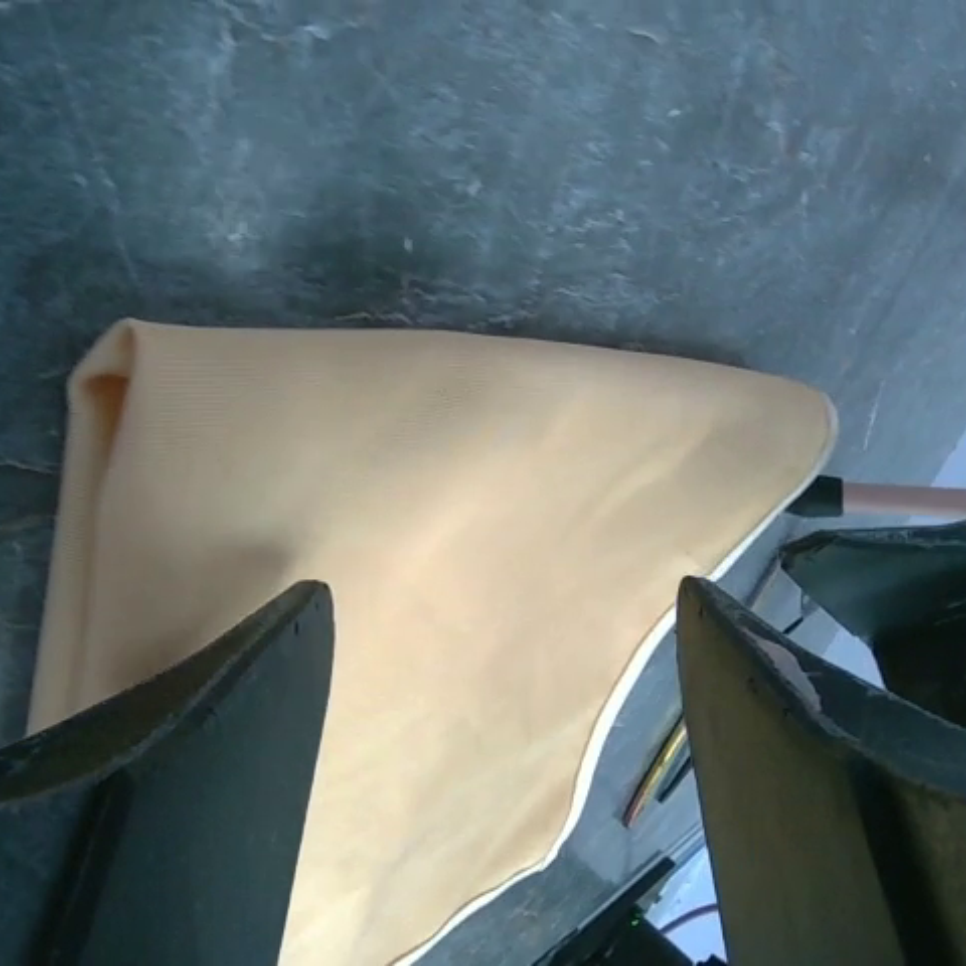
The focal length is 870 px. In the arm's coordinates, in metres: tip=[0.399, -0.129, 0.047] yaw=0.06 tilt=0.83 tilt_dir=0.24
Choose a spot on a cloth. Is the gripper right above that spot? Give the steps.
Cloth: at (500, 481)
Spot straight below the gripper: (383, 512)
Offset right in the picture: about 0.031 m
Offset up in the picture: about -0.013 m (measured in the arm's xy plane; from this camera angle, the point appears above the landing spot)
Picture right, in the arm's axes = (cos(yaw), sin(yaw)) = (cos(0.06), sin(0.06)) = (0.998, 0.060)
Picture up, in the arm's axes = (-sin(yaw), cos(yaw)) = (-0.060, 0.998)
Move = offset right * picture right + offset up * picture up = 0.031 * (0.998, 0.060) + (-0.013) * (-0.060, 0.998) = (0.032, -0.011) m
Goal = tip + move = (0.399, -0.129) + (0.032, -0.011) = (0.431, -0.140) m
Distance to move = sqrt(0.032^2 + (-0.011)^2) = 0.034 m
Lined up (within 0.02 m)? 0.034 >= 0.02, so no
